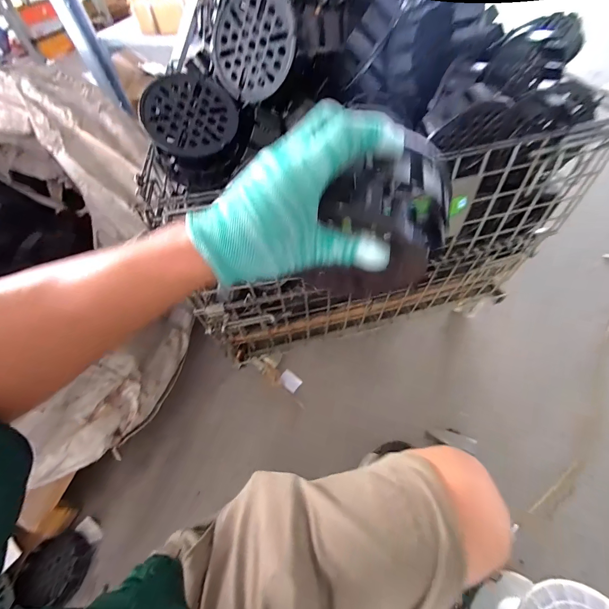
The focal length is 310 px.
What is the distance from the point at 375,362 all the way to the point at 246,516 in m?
0.650

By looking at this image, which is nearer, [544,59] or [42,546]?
[544,59]

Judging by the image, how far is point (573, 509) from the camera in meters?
0.709

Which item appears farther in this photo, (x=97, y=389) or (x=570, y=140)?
(x=97, y=389)

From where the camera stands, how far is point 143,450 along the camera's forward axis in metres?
0.837

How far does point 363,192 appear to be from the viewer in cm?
22.4

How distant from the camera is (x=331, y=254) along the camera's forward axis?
0.766 feet

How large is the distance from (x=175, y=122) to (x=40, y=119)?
2.033ft

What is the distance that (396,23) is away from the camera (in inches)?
15.42

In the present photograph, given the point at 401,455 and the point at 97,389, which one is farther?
the point at 97,389

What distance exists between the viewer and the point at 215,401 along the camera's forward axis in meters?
0.878

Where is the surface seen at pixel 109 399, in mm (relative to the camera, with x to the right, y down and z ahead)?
(-423, 204, 683)

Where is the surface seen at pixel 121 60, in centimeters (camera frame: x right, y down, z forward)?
(-69.2, -92.7, 111.7)

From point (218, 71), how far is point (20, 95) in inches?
27.03

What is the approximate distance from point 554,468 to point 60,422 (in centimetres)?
109.0

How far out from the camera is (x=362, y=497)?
1.135 ft

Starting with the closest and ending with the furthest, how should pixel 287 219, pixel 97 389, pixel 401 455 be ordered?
pixel 287 219, pixel 401 455, pixel 97 389

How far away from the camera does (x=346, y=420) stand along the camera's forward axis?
2.796 ft

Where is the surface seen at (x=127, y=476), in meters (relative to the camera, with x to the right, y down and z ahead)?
(-0.448, 0.433, 0.809)

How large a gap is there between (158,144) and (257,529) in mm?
513

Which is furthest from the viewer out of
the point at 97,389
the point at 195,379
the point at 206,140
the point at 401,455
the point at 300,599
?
the point at 195,379

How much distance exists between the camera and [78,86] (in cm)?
86.4

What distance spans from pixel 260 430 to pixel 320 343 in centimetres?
31.0
